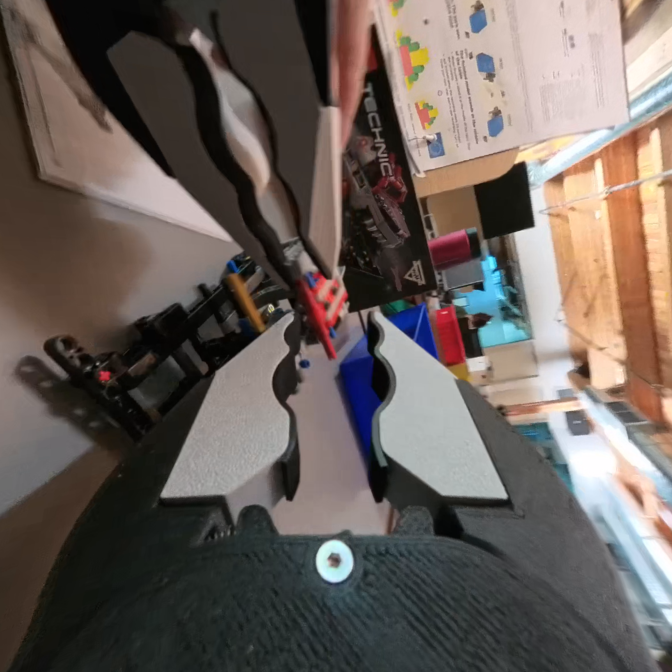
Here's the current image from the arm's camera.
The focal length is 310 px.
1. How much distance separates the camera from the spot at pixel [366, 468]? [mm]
About 419mm.
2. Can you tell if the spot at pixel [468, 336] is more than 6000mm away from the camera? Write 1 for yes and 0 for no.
0
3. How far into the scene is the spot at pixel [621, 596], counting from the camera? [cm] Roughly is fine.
About 5cm.
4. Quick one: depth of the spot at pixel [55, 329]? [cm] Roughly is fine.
About 13cm.
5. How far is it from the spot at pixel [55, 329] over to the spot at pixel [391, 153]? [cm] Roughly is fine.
About 32cm.
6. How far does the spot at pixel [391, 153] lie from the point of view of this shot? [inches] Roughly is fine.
About 13in.
